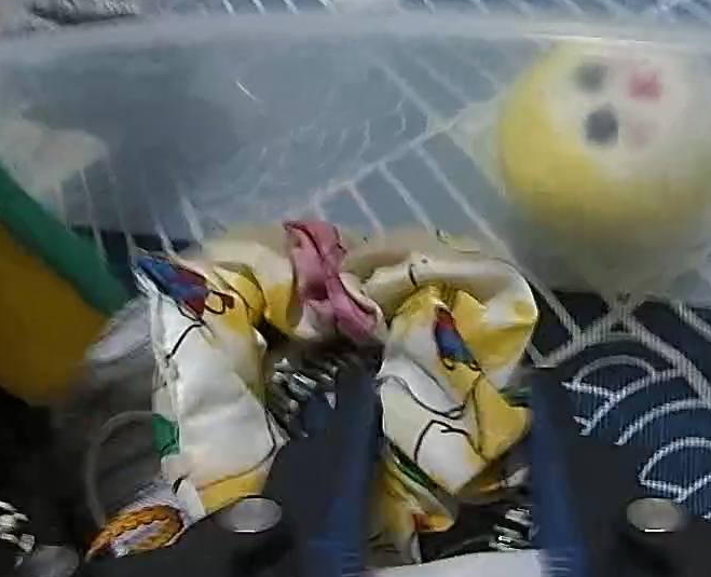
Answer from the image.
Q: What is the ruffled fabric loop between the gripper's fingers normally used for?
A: tying up hair
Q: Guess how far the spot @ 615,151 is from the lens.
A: The spot @ 615,151 lies at roughly 0.100m from the camera.
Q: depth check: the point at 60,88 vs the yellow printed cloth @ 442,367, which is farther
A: Between the point at 60,88 and the yellow printed cloth @ 442,367, the one lying at greater depth is the point at 60,88.
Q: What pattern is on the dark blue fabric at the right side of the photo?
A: white curved and straight lines
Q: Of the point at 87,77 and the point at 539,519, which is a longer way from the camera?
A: Between the point at 87,77 and the point at 539,519, the greater distance from the camera belongs to the point at 87,77.
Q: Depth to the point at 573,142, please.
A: The point at 573,142 is at a depth of 0.102m.
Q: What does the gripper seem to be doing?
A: picking up a scrunchie
